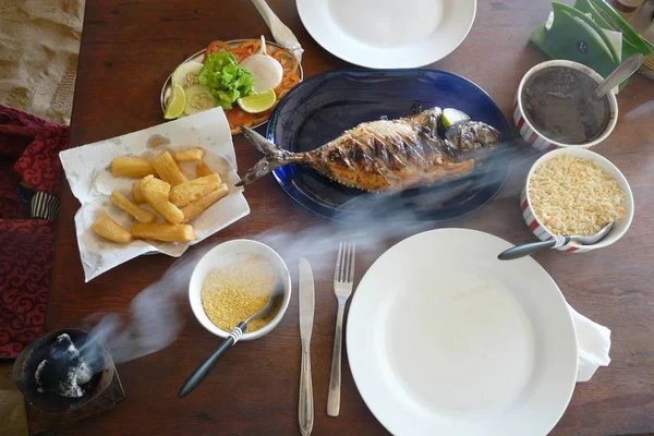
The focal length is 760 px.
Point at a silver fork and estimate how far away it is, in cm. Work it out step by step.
Pixel: (342, 299)
Edge pixels: (331, 414), (347, 244)
Size in the image = √((347 - 331)² + (414 - 244)²) = 171 px
True size ≈ 19.1 cm
Distance from the camera = focal length × true size / size in the image = 760 × 19.1 / 171 = 84.9 cm
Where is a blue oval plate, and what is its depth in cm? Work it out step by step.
Pixel: (371, 104)
Edge pixels: (268, 128), (508, 154)
Size in the image = √((508 - 268)² + (154 - 128)²) = 241 px
True size ≈ 29.7 cm
Distance from the camera = focal length × true size / size in the image = 760 × 29.7 / 241 = 93.7 cm
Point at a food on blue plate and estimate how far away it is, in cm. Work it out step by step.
Pixel: (388, 153)
Edge pixels: (238, 183), (497, 144)
Size in the image = √((497 - 238)² + (183 - 144)²) = 262 px
True size ≈ 31.0 cm
Distance from the camera = focal length × true size / size in the image = 760 × 31.0 / 262 = 89.9 cm
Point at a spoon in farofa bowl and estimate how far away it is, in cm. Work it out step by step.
Pixel: (230, 342)
Edge pixels: (178, 396), (282, 285)
Size in the image = √((282 - 178)² + (396 - 285)²) = 152 px
True size ≈ 15.4 cm
Distance from the camera = focal length × true size / size in the image = 760 × 15.4 / 152 = 77.0 cm
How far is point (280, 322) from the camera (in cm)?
83.6
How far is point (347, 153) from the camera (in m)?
0.891
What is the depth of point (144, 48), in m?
0.970
